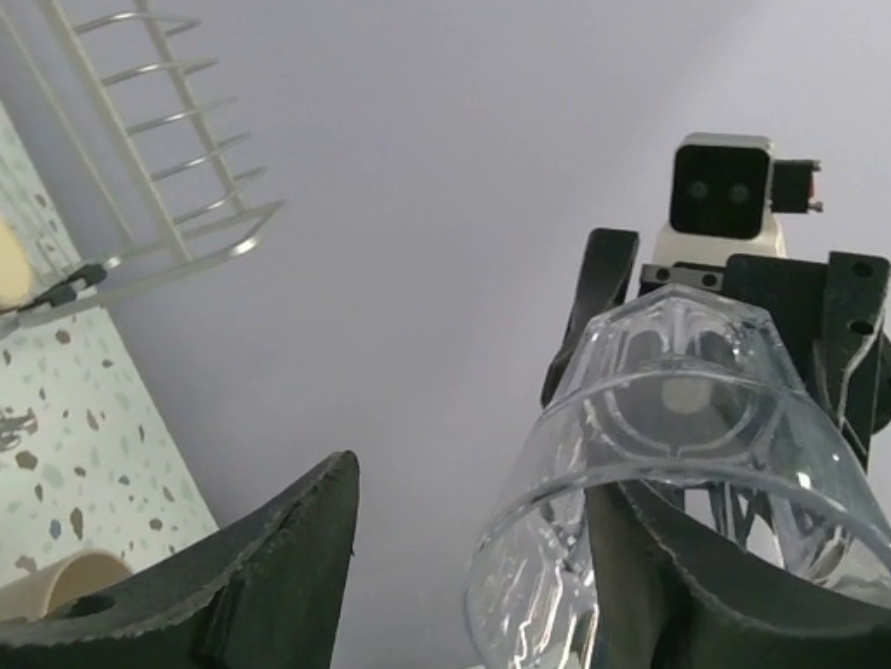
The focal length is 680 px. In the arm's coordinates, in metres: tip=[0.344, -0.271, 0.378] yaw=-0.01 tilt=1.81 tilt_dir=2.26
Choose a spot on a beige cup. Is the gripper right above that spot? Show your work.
Beige cup: pixel (89, 570)
Where the gripper would land: (473, 457)
Error right in the image ≈ 0.039 m, after correcting for the viewing angle (in raw pixels, the point is left of the landing spot)
Error up in the image ≈ 0.222 m, after correcting for the viewing angle (in raw pixels, the point is below the landing spot)
Image right, in the arm's axes = (cos(yaw), sin(yaw)) = (cos(-0.01), sin(-0.01)) = (1.000, -0.010)
Image up, in the arm's axes = (-sin(yaw), cos(yaw)) = (0.010, 1.000)
Move = error right * image right + error up * image up = 0.039 * (1.000, -0.010) + 0.222 * (0.010, 1.000) = (0.041, 0.222) m
Goal = tip + move = (0.344, -0.271) + (0.041, 0.222) = (0.385, -0.049) m
Length of the move = sqrt(0.041^2 + 0.222^2) = 0.226 m
Lined up (within 0.02 m)? 0.226 >= 0.02, so no
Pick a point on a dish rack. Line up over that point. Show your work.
Dish rack: pixel (165, 235)
Where the gripper would land: (473, 457)
Error right in the image ≈ -0.134 m
Error up in the image ≈ 0.297 m
Image right, in the arm's axes = (cos(yaw), sin(yaw)) = (cos(-0.01), sin(-0.01)) = (1.000, -0.010)
Image up, in the arm's axes = (-sin(yaw), cos(yaw)) = (0.010, 1.000)
Move = error right * image right + error up * image up = -0.134 * (1.000, -0.010) + 0.297 * (0.010, 1.000) = (-0.131, 0.298) m
Goal = tip + move = (0.344, -0.271) + (-0.131, 0.298) = (0.213, 0.027) m
Length of the move = sqrt((-0.131)^2 + 0.298^2) = 0.326 m
Lined up before the move (within 0.02 m)? 0.326 >= 0.02, so no
